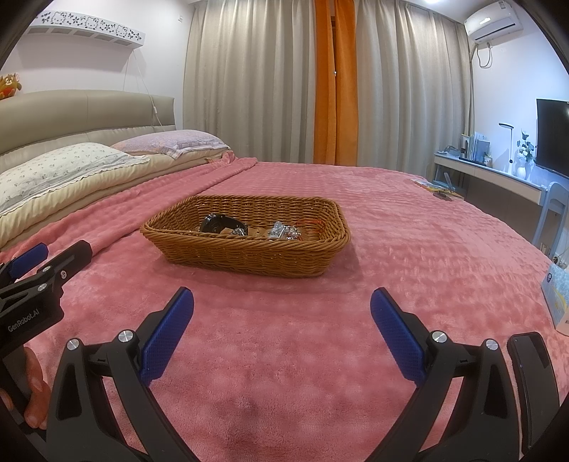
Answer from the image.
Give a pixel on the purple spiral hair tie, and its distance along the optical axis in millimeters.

Not found

whats closer to the camera the wicker basket at (245, 254) or the point at (176, 333)

point at (176, 333)

What is the true 3D distance from the point at (243, 167) to the point at (129, 186) (millimeters)? Number only.

657

